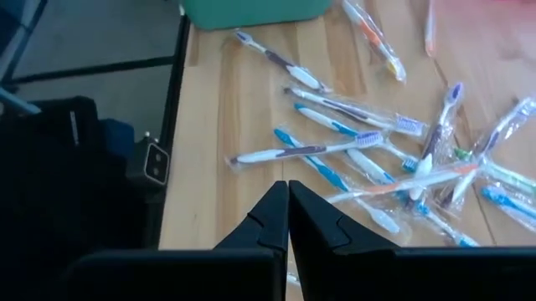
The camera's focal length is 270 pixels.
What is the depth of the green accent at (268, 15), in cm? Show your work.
Actual span ≈ 21.1 cm
Edges: (188, 15), (318, 15)
Span in pixels = 318 - 188 = 130 px
Depth = focal length * actual span / span in pixels = 270 * 21.1 / 130 = 43.8 cm
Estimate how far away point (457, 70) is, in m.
0.363
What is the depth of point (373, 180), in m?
0.312
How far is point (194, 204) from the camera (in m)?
0.338
